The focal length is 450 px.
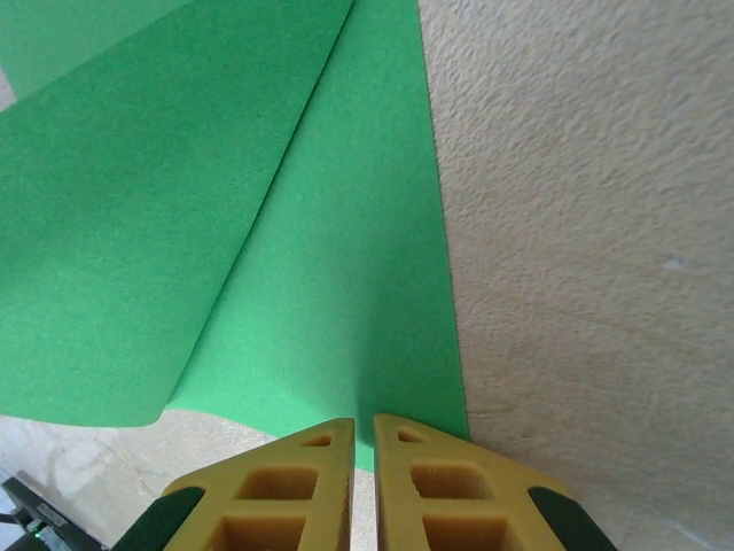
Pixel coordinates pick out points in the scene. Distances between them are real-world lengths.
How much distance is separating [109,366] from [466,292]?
0.076 m

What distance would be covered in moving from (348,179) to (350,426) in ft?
0.151

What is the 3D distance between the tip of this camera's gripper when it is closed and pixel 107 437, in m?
0.164

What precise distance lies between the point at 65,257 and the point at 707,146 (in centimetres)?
8.5

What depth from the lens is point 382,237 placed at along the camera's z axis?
0.069 m

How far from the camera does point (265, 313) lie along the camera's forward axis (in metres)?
0.093

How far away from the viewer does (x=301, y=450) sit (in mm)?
75

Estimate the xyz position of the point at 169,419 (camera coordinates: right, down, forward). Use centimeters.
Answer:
(-6.6, 5.0, 15.2)

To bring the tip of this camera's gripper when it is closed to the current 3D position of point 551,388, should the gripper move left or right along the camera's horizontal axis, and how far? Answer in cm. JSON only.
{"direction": "right", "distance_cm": 2.7}

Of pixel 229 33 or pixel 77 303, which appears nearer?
pixel 229 33

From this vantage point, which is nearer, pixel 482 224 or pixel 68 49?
pixel 482 224

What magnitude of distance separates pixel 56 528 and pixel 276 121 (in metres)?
0.460

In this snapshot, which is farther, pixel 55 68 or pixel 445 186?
pixel 55 68

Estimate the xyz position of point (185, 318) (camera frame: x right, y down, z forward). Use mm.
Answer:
(-39, 10, 99)

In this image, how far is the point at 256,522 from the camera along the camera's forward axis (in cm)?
5.9

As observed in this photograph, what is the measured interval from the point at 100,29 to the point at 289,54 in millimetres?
45

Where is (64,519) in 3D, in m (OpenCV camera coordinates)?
(-0.257, 0.211, 0.384)

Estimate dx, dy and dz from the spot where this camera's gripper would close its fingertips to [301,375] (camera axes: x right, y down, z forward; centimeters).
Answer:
(-1.4, -1.2, 0.3)

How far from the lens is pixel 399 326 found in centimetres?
7.6

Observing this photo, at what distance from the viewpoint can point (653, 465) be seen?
0.064 metres

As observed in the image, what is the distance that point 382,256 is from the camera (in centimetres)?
7.1

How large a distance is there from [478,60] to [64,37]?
0.081m

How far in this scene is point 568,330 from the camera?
0.201ft

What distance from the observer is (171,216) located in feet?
0.244

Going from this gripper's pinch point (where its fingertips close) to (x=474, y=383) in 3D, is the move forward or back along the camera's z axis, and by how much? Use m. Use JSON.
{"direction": "back", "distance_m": 0.020}
